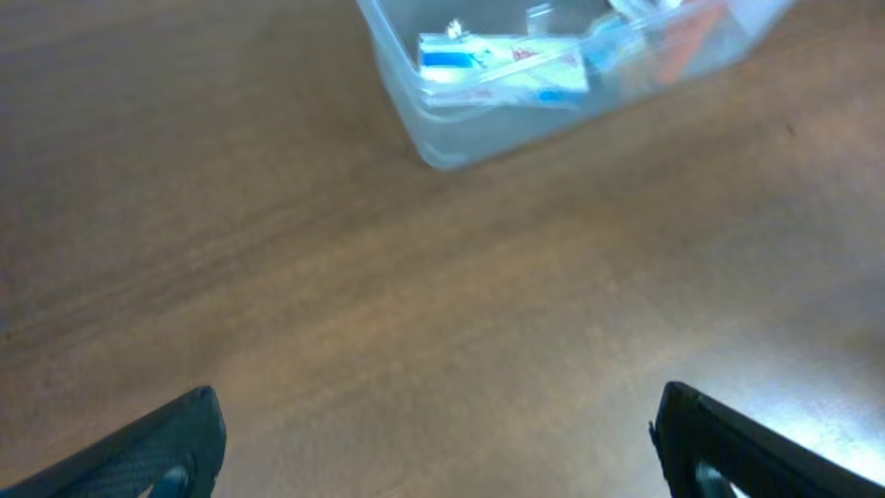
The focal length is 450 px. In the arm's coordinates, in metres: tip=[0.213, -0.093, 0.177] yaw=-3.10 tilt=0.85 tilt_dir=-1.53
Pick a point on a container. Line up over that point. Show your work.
Container: pixel (432, 139)
Where the gripper would land: (441, 425)
Offset right in the image ≈ -0.008 m
Offset up in the image ≈ 0.175 m
Image right, in the arm's axes = (cos(yaw), sin(yaw)) = (cos(-3.10), sin(-3.10)) = (-0.999, -0.042)
Image up, in the arm's axes = (-sin(yaw), cos(yaw)) = (0.042, -0.999)
Move = offset right × image right + offset up × image up = -0.008 × (-0.999, -0.042) + 0.175 × (0.042, -0.999) = (0.015, -0.174) m
Goal = tip + move = (0.213, -0.093) + (0.015, -0.174) = (0.228, -0.267) m
Distance to move = √(0.015² + (-0.174)²) = 0.175 m
Lined up to begin with (within 0.02 m)? 0.175 ≥ 0.02, so no
